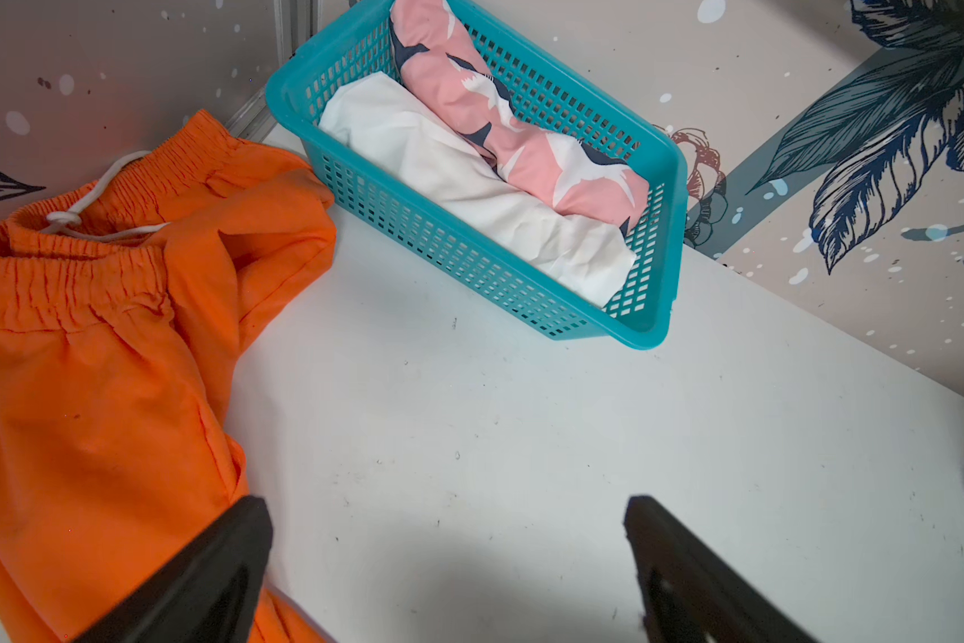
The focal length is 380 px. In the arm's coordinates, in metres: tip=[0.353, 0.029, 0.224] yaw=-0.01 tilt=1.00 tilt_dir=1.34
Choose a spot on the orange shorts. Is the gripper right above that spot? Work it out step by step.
Orange shorts: pixel (92, 404)
Going straight down, the gripper lands at: (356, 515)
Offset right in the image ~ -0.159 m
Offset up in the image ~ 0.052 m
Image right, in the arm's axes = (cos(yaw), sin(yaw)) = (cos(-0.01), sin(-0.01)) = (1.000, -0.010)
Image up, in the arm's axes = (-sin(yaw), cos(yaw)) = (0.010, 1.000)
Move = offset right * image right + offset up * image up = -0.159 * (1.000, -0.010) + 0.052 * (0.010, 1.000) = (-0.158, 0.054) m
Goal = tip + move = (0.353, 0.029) + (-0.158, 0.054) = (0.195, 0.083) m
Distance to move = sqrt((-0.158)**2 + 0.054**2) = 0.167 m
Lined up (within 0.02 m)? 0.167 >= 0.02, so no
